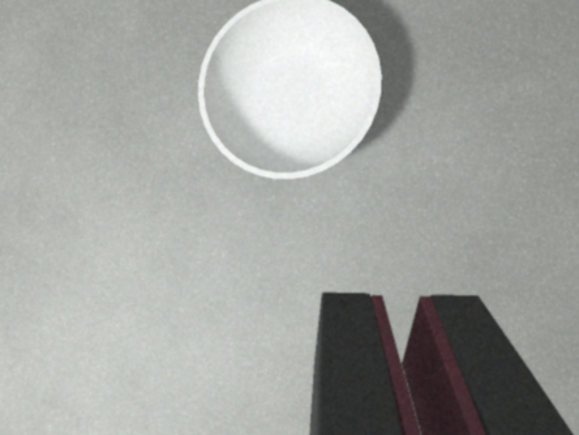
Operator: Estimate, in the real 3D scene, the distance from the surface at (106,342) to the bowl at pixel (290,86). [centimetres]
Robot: 20.5 centimetres
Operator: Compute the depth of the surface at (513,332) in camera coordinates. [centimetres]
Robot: 27.3 centimetres
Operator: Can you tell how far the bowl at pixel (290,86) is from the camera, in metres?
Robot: 0.288 metres
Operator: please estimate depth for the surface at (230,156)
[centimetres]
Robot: 26.5 centimetres
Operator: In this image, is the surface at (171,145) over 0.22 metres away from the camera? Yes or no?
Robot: yes
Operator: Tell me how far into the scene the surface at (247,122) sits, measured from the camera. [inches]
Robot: 11.4 inches
